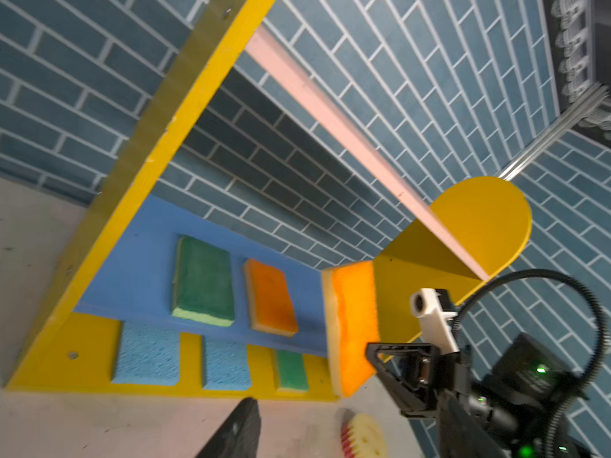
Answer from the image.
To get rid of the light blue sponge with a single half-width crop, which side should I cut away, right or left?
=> Left
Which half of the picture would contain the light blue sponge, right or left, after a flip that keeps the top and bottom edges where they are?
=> Right
